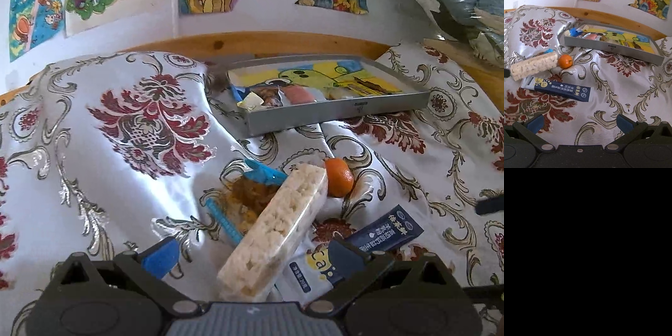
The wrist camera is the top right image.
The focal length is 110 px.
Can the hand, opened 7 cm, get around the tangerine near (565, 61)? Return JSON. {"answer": true}
